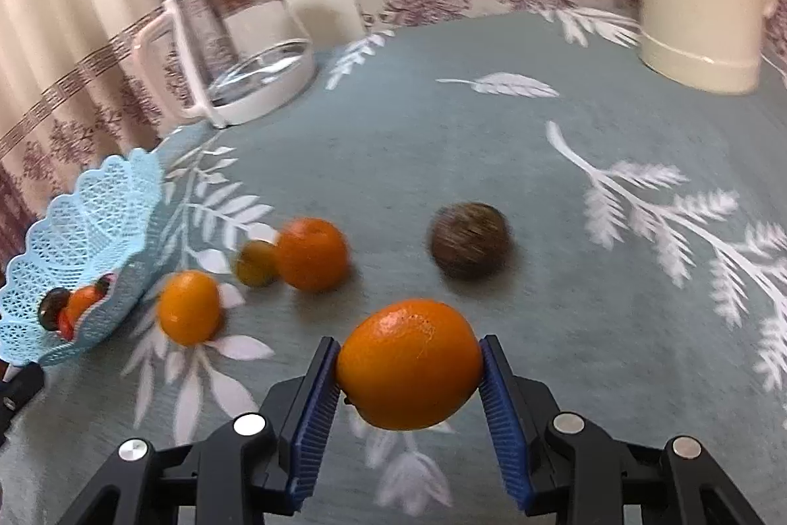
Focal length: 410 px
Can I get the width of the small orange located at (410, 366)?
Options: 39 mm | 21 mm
39 mm

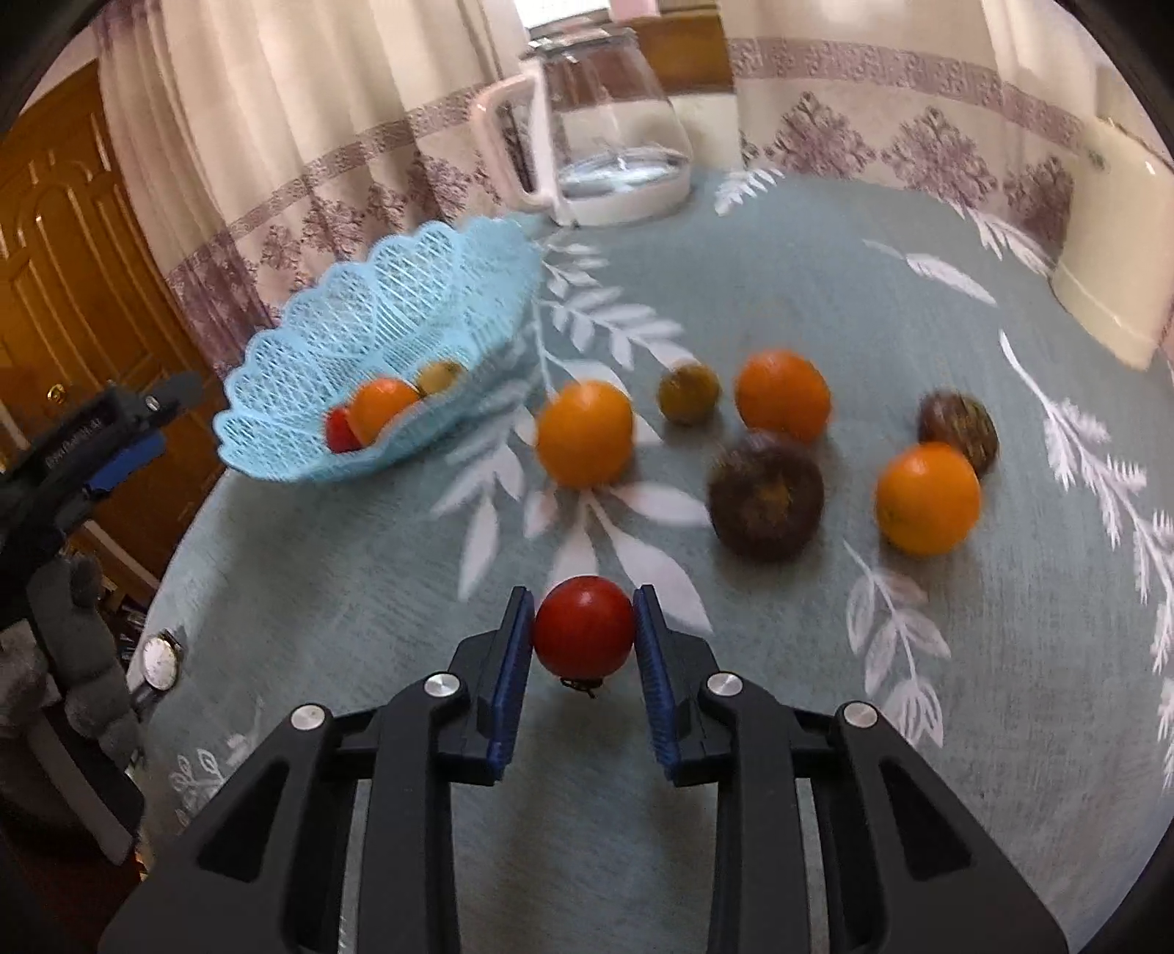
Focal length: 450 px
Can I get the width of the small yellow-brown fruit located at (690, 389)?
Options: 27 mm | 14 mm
27 mm

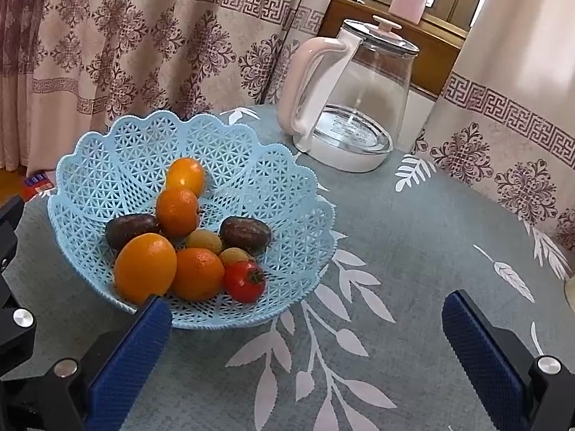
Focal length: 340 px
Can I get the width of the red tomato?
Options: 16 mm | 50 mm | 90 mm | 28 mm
28 mm

